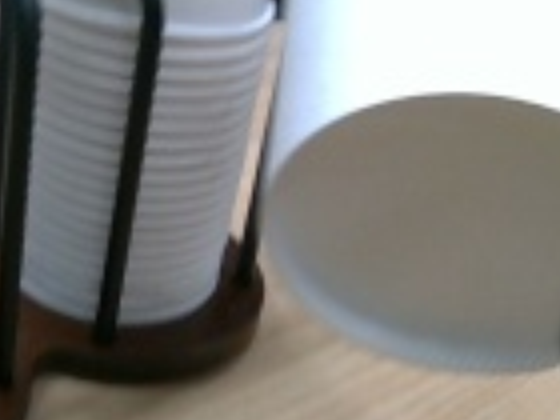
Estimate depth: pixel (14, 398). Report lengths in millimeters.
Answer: 237 mm
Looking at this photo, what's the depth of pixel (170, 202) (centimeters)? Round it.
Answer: 26 cm
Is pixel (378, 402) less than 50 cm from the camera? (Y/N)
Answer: Y
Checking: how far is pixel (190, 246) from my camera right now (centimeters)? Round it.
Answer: 28 cm
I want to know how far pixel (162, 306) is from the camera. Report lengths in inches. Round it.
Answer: 11 in
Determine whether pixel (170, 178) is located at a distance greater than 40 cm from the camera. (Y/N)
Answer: N
